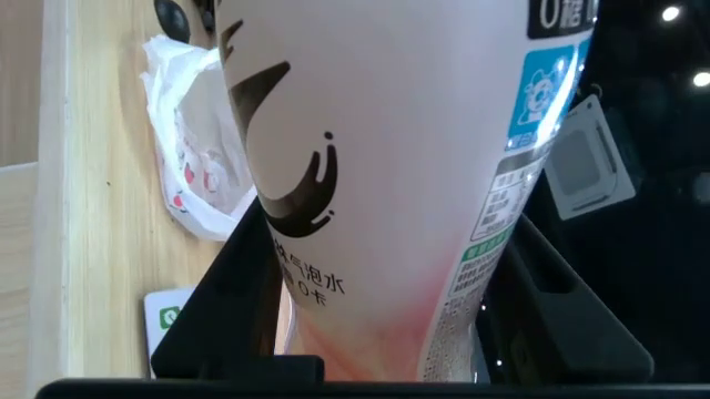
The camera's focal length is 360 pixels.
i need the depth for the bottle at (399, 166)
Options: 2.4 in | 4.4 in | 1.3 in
2.4 in

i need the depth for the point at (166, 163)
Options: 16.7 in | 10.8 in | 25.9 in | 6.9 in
16.7 in

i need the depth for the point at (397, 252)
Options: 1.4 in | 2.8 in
2.8 in

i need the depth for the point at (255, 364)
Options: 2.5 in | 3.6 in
2.5 in

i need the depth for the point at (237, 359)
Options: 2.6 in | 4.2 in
2.6 in

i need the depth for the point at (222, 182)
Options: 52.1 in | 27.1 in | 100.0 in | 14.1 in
27.1 in

